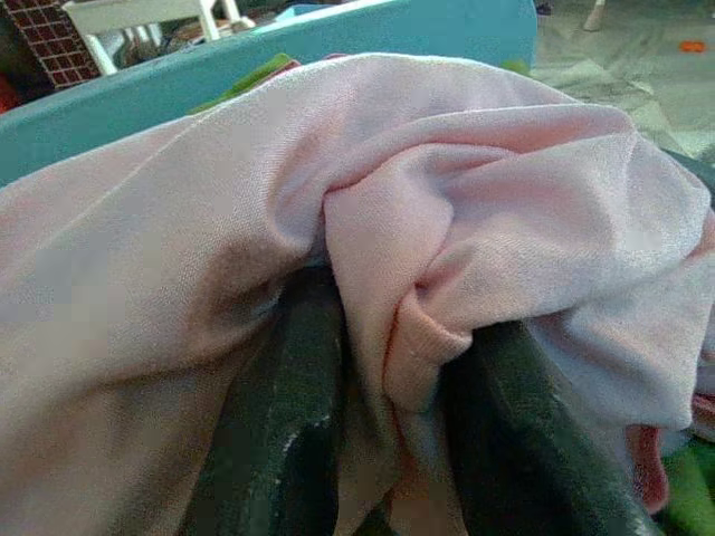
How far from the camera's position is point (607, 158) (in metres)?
0.09

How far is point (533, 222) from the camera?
7.5 cm

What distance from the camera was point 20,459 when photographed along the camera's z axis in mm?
72

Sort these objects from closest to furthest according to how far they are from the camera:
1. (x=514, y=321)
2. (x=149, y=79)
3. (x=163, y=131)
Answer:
(x=514, y=321) < (x=163, y=131) < (x=149, y=79)

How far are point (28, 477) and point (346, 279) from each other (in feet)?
0.20

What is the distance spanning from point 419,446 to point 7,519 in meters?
0.07

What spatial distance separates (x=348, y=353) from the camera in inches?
2.86

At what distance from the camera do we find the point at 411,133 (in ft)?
0.29

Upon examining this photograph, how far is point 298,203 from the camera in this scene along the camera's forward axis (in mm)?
80

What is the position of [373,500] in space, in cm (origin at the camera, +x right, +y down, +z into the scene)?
(0.2, 4.1, 8.0)

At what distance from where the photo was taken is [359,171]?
8.4 cm

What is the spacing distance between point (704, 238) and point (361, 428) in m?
0.09

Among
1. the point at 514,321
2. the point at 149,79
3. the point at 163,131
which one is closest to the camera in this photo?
the point at 514,321

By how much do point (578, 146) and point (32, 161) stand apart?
281 millimetres

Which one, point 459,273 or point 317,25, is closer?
point 459,273

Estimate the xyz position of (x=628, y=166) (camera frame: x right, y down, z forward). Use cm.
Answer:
(5.5, -2.1, 9.2)

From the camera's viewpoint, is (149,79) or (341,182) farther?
(149,79)

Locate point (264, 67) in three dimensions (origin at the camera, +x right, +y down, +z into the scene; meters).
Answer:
(-0.053, -0.111, 0.244)

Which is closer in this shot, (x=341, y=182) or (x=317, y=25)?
(x=341, y=182)

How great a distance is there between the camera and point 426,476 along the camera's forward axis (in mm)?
76

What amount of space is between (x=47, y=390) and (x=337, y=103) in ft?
0.23

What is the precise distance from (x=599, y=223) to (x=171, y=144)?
0.07 m

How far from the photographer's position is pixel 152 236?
74 mm
